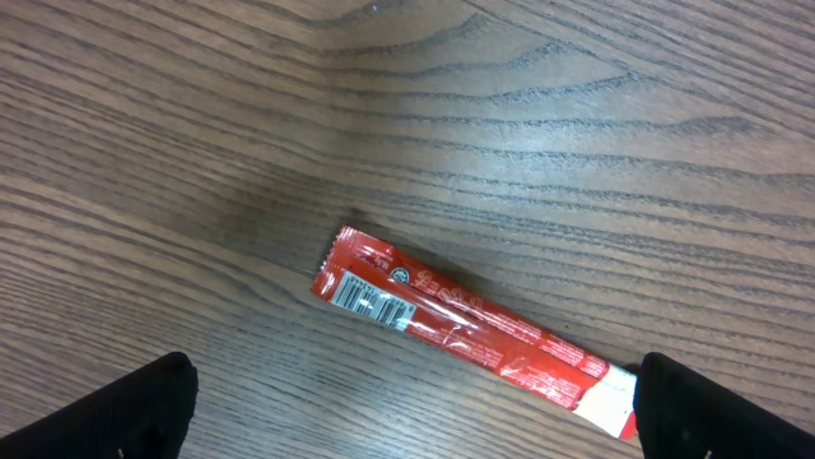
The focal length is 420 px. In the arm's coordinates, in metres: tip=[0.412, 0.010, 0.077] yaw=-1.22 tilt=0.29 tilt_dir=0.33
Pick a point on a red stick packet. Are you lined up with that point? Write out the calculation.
Red stick packet: pixel (352, 284)
Spot straight below the gripper: (405, 284)
Offset right in the image ≈ -0.022 m
Offset up in the image ≈ -0.001 m
Image right, in the arm's axes = (cos(yaw), sin(yaw)) = (cos(-1.22), sin(-1.22)) = (0.344, -0.939)
Image up, in the arm's axes = (-sin(yaw), cos(yaw)) = (0.939, 0.344)
Move = offset right × image right + offset up × image up = -0.022 × (0.344, -0.939) + (-0.001) × (0.939, 0.344) = (-0.009, 0.020) m
Goal = tip + move = (0.412, 0.010) + (-0.009, 0.020) = (0.403, 0.030) m
Distance to move = √((-0.009)² + 0.020²) = 0.022 m
Lined up (within 0.02 m)? 0.022 ≥ 0.02, so no
